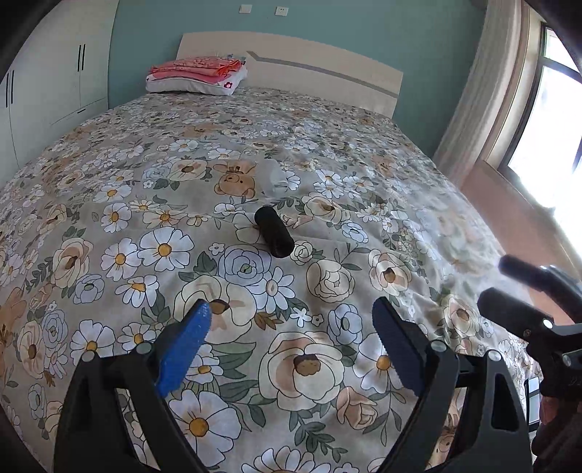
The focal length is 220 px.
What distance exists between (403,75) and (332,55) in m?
0.588

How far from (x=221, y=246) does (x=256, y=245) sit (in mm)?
46

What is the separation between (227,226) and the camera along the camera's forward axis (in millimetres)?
302

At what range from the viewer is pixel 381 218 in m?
0.404

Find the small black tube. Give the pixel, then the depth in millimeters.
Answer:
(274, 236), 273 millimeters

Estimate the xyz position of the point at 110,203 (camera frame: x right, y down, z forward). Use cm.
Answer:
(-31.1, -6.5, 27.9)

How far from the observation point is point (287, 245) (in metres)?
0.269

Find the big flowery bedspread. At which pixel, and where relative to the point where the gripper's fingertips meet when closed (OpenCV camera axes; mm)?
[109, 225], offset (-275, -60, 117)

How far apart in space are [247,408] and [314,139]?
74.5cm

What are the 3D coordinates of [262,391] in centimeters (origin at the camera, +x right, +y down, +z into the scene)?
(-2.9, 13.5, 16.8)

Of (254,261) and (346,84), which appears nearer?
(254,261)

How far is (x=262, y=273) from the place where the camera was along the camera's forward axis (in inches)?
10.42

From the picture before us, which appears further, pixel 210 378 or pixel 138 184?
pixel 138 184

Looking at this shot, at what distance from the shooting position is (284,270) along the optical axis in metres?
0.276

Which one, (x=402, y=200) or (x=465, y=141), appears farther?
(x=465, y=141)

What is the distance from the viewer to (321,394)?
0.178 metres

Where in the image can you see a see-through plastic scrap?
[272,178]

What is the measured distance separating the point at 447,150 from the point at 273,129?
152.6 cm

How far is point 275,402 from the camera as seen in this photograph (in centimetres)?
16.3

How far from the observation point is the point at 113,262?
0.211 m
